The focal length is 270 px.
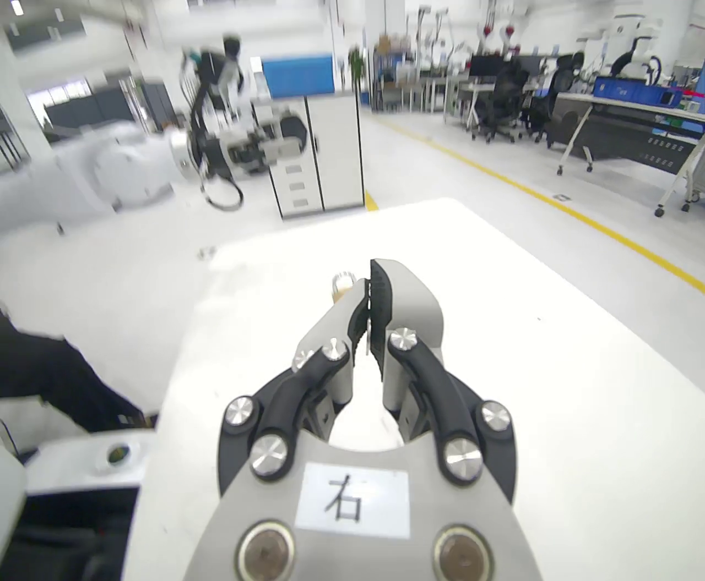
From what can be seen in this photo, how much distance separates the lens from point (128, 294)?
1647 millimetres

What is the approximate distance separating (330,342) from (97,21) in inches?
236.73

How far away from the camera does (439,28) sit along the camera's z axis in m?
4.373

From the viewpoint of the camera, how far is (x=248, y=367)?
0.334 metres

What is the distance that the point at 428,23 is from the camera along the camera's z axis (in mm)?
4331

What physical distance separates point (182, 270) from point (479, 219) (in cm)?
192.4

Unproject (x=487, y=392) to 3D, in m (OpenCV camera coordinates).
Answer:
(0.134, 0.123, 0.273)

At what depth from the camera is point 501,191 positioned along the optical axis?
2299 millimetres

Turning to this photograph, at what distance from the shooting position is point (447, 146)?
3542 mm

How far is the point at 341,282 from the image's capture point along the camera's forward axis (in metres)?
0.444

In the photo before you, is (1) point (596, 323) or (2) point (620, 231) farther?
(2) point (620, 231)

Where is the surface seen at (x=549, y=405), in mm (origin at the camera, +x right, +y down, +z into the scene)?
(188, 131, 254)

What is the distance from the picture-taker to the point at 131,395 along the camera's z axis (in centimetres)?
108.4

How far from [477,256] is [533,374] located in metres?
0.226

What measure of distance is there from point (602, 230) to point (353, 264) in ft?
6.596

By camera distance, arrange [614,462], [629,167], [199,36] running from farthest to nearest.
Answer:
1. [199,36]
2. [629,167]
3. [614,462]

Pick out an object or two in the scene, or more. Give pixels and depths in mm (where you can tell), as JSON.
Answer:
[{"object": "thin silver key", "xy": [368, 340]}, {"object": "padlock", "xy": [343, 284]}, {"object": "white drawer cabinet", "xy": [319, 159], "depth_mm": 1871}]

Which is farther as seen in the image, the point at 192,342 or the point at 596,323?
the point at 192,342
